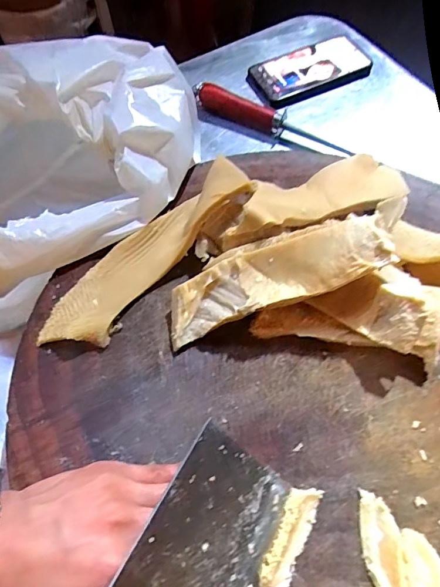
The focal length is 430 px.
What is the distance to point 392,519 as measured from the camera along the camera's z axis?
0.287 m

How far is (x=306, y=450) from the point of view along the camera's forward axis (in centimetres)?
31.3

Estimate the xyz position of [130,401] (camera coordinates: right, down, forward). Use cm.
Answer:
(-6.9, 8.3, 32.8)

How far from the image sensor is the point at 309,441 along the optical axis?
316 millimetres

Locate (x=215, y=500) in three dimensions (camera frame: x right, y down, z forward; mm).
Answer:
(-3, 125, 258)

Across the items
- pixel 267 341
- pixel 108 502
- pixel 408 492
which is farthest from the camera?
pixel 267 341

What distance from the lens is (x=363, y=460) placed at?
1.016 ft

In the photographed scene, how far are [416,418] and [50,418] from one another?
0.276m

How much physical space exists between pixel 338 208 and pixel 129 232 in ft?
0.614

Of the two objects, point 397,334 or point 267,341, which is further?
point 267,341

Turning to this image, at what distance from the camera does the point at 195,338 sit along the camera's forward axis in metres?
0.346

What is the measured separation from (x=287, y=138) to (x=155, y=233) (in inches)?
10.65

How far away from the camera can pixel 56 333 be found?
340mm

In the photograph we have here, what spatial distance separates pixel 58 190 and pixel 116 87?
6.30 inches

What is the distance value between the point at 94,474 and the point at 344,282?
0.217 m

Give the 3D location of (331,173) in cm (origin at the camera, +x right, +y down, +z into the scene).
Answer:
(10.5, -11.3, 40.1)

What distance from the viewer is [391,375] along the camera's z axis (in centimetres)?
33.8

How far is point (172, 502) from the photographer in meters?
0.243

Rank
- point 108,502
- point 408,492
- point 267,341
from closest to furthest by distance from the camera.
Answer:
point 108,502
point 408,492
point 267,341

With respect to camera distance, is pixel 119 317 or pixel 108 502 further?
pixel 119 317

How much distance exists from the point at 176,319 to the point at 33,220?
151 millimetres

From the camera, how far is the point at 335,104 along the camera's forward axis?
58.4 cm

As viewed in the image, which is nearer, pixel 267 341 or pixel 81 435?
pixel 81 435
